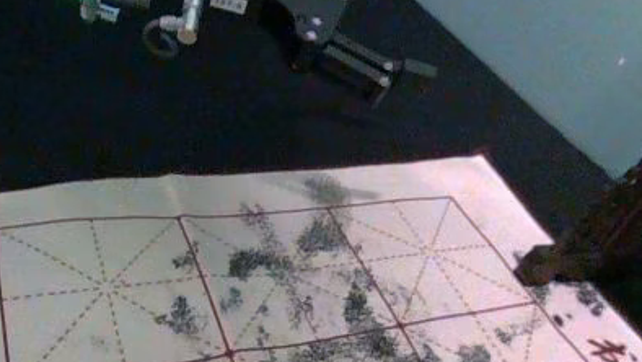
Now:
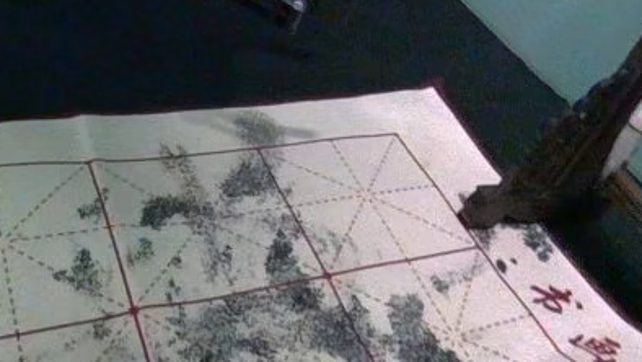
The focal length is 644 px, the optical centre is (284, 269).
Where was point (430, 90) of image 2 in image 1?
[479, 157]
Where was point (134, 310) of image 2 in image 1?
[230, 353]
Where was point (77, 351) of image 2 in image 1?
out of view
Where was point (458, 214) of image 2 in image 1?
[514, 271]
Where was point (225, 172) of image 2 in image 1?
[300, 228]
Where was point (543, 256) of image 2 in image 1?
[596, 312]
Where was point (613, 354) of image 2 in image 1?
out of view
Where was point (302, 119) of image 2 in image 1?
[365, 182]
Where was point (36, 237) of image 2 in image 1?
[137, 284]
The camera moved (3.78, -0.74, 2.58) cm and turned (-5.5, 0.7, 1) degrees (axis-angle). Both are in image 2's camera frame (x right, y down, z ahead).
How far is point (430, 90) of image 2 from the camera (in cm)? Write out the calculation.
In image 1: (479, 157)
Lens distortion: small
With the camera's turn undone = (479, 157) rotated by (5.5, -0.7, -1) degrees = (472, 89)
Parallax in x = 472 - 430 = 42 px
Pixels from centre = 472 - 284 = 188 px
Depth = (focal length · move right - pixels from centre · move ahead) / parallax = (644 · 3.78 - 188 · 2.58) / 42 = (2434.32 - 485.04) / 42 = 1949.28 / 42 = 46.4 cm
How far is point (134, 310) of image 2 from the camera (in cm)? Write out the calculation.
In image 1: (230, 353)
Lens distortion: small
With the camera's turn undone = (230, 353) rotated by (5.5, -0.7, -1) degrees = (223, 292)
Parallax in x = 223 - 134 = 89 px
Pixels from centre = 223 - 284 = -61 px
Depth = (focal length · move right - pixels from centre · move ahead) / parallax = (644 · 3.78 - (-61) · 2.58) / 89 = (2434.32 - (-157.38)) / 89 = 2591.7 / 89 = 29.1 cm
